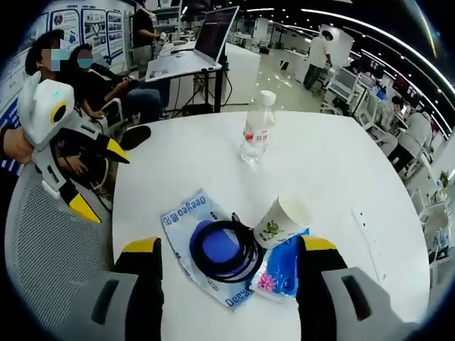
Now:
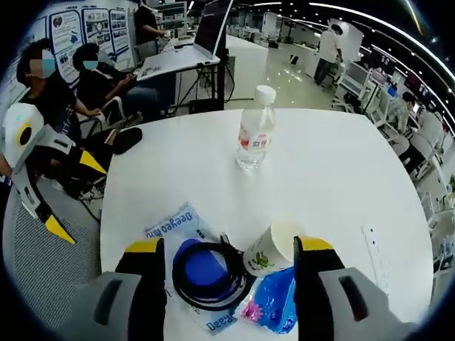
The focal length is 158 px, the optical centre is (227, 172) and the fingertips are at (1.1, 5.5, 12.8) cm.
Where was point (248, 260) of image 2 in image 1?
[259, 232]
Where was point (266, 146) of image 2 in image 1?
[266, 140]
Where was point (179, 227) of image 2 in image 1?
[195, 211]
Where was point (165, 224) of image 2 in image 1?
[181, 208]
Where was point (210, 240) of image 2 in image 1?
[223, 220]
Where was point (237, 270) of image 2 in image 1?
[249, 245]
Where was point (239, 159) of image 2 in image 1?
[242, 153]
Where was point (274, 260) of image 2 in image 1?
[283, 226]
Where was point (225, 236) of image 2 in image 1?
[235, 216]
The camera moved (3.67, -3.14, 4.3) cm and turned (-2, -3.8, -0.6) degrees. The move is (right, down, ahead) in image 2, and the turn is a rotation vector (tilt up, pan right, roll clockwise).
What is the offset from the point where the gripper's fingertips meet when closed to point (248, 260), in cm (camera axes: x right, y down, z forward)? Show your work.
In image 1: (259, 232)
Lens distortion: too large to triangulate
Depth ≈ 18.8 cm
Right of the camera ≈ 2.9 cm
Down from the camera ≈ 11.8 cm
Offset = (right, down, depth) − fingertips = (2.9, 11.8, 18.8) − (1.1, 5.5, 12.8) = (1.8, 6.3, 6.0) cm
Between the fingers? no
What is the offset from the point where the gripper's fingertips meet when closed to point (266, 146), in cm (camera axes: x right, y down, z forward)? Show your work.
In image 1: (266, 140)
Lens distortion: too large to triangulate
Depth ≈ 26.6 cm
Right of the camera ≈ 6.8 cm
Down from the camera ≈ -4.6 cm
Offset = (right, down, depth) − fingertips = (6.8, -4.6, 26.6) − (1.1, 5.5, 12.8) = (5.7, -10.1, 13.8) cm
Between the fingers? no
